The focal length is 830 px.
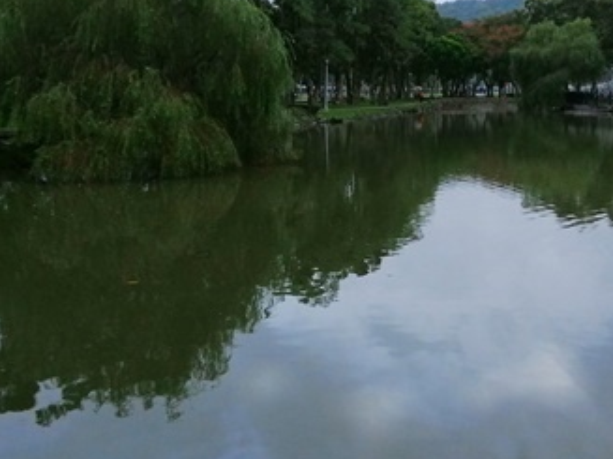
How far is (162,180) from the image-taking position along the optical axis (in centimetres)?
1797

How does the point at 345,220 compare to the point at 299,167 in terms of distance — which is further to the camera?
the point at 299,167

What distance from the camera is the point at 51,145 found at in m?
18.2

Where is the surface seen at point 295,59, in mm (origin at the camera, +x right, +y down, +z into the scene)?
(-532, -8095, 38937)

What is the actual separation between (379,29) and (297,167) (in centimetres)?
2703

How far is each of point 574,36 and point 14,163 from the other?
4095cm

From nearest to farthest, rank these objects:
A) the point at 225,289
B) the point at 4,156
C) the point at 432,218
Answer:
1. the point at 225,289
2. the point at 432,218
3. the point at 4,156

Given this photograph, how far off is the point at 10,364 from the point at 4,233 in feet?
20.0

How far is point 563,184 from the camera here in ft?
59.5

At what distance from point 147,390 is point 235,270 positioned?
393cm

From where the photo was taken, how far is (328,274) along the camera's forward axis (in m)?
10.0

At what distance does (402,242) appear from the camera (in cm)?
1197

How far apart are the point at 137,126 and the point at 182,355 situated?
11.1m

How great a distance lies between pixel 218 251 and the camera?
37.0ft

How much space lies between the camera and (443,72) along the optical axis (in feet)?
213

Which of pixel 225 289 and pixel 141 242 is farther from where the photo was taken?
pixel 141 242

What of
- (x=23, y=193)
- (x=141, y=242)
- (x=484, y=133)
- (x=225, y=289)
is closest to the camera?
(x=225, y=289)

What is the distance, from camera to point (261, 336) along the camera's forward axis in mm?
7655

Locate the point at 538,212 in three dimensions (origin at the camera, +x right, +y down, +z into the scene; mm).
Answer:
(4096, -297, 14437)

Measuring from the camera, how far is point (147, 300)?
8883 mm

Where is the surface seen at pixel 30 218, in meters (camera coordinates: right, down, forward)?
(-4.54, -0.20, 13.98)

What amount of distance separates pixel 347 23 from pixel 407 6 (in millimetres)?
10986

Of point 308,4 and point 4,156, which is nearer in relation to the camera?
point 4,156
